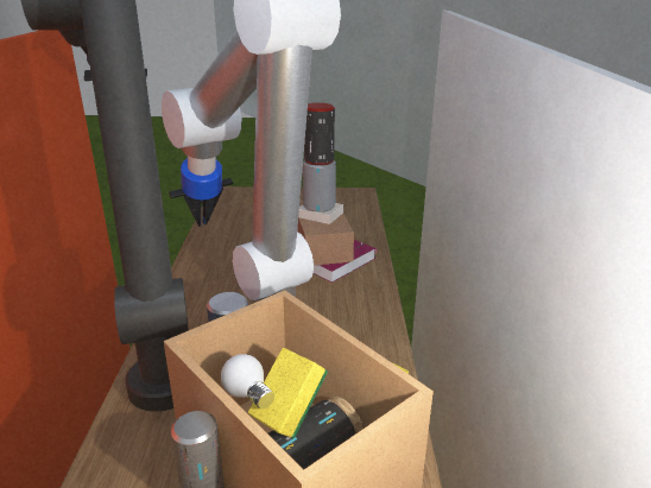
- Find the distance between the sponge at (290, 392) and the camera. (Unit: metres)
- I'd estimate 0.697 meters.
- For this image, is the camera closer to the can at (320, 133) or not, when compared with the bulb at (246, 380)? (Y/N)
- N
- I'd like to know which is nearer the camera: point (29, 219) or point (201, 384).
- The closer one is point (201, 384).
- Which is nearer to us in this shot, point (175, 102) or point (305, 189)?
- Point (175, 102), I think.
